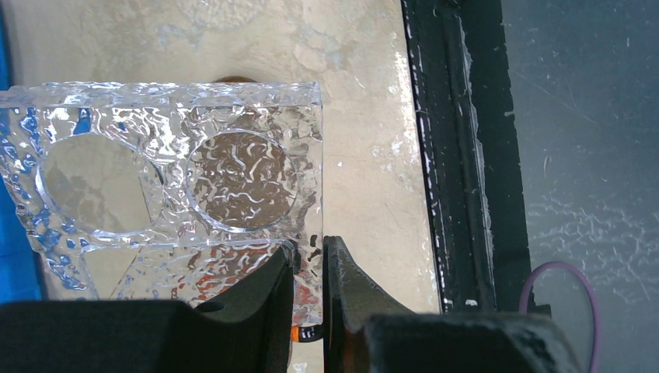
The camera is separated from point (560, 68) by 393 millimetres.
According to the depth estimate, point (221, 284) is 130 millimetres from the camera.
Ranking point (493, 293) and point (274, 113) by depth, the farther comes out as point (493, 293).
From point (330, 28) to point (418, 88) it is 126 millimetres.
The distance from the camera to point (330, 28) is 393 millimetres.
